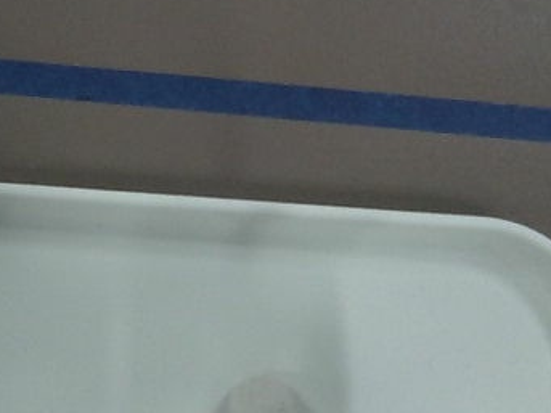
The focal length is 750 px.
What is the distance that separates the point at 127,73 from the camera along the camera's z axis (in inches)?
7.96

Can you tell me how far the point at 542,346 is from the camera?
0.666 ft

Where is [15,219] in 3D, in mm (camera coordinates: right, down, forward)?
(-67, 3, 190)

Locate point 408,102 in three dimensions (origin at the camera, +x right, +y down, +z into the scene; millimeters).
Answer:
(37, -29, 210)

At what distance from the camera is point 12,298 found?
0.190 metres

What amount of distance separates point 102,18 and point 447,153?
10.3 centimetres

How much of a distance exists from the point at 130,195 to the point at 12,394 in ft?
0.194

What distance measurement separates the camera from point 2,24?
200 millimetres

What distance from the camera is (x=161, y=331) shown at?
19.3 centimetres

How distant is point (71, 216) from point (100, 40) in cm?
5.0

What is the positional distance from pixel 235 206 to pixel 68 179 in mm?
47

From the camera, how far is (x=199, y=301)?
195 mm

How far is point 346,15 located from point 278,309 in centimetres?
8.4

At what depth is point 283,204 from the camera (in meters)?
0.189

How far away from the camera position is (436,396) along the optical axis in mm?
198

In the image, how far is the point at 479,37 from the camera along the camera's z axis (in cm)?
21.5

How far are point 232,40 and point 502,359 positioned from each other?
4.40 inches

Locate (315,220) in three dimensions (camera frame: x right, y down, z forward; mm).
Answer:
(10, 4, 191)
